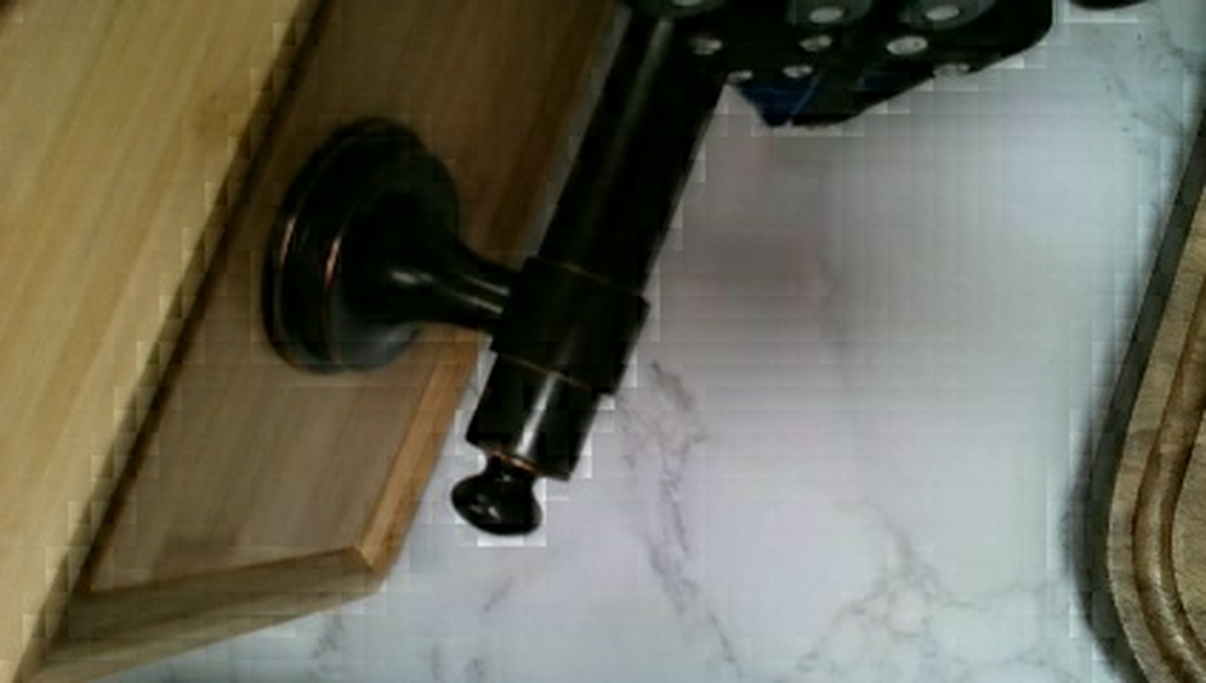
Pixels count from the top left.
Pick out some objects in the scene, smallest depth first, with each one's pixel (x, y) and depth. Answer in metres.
1. black metal holder: [365, 249]; 0.151 m
2. brown wooden tray: [1147, 493]; 0.201 m

